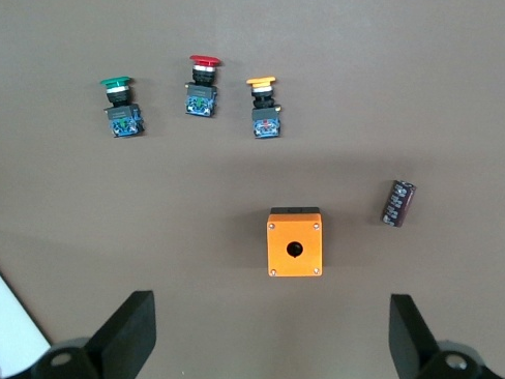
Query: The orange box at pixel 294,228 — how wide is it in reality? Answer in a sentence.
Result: For the orange box at pixel 294,228, the width is 7.1 cm.
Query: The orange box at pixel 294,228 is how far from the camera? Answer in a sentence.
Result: In camera coordinates, the orange box at pixel 294,228 has a depth of 52.7 cm.
